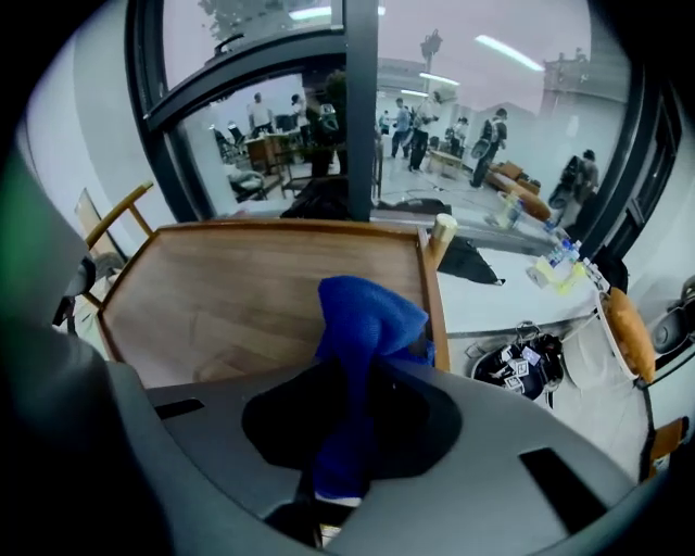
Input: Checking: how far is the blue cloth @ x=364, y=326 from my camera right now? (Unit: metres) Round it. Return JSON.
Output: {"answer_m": 0.09}
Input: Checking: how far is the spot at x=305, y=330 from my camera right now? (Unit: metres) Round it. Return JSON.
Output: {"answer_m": 0.14}
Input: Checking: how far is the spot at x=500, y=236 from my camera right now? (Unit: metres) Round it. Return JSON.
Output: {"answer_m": 0.66}
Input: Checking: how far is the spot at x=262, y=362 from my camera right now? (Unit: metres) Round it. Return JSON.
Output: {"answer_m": 0.12}
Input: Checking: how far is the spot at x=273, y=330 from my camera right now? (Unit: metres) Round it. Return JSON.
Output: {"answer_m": 0.14}
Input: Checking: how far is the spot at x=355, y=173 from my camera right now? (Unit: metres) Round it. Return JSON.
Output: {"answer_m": 0.45}
